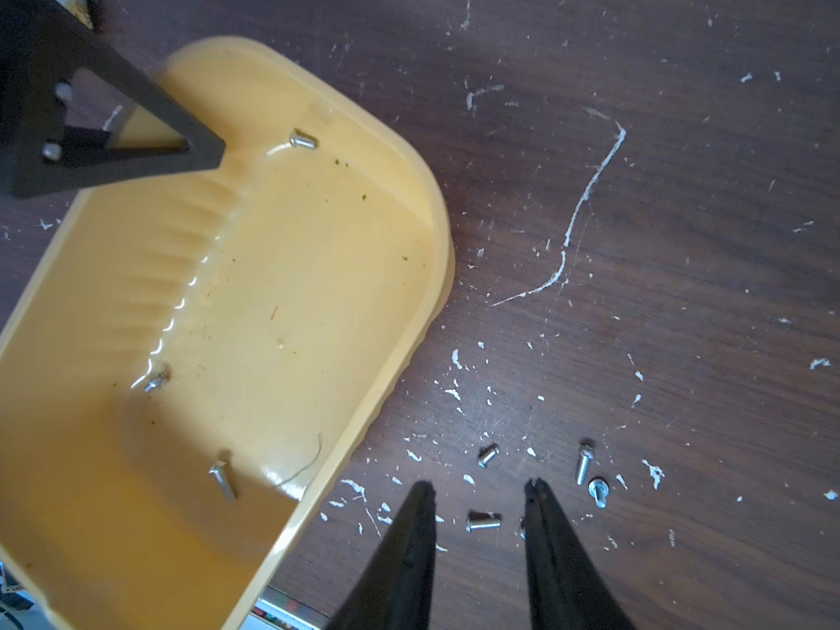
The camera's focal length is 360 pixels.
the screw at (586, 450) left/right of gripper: Right.
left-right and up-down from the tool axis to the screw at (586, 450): Right: 6.8 centimeters, then down: 8.6 centimeters.
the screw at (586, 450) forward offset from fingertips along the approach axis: 9.8 centimeters.
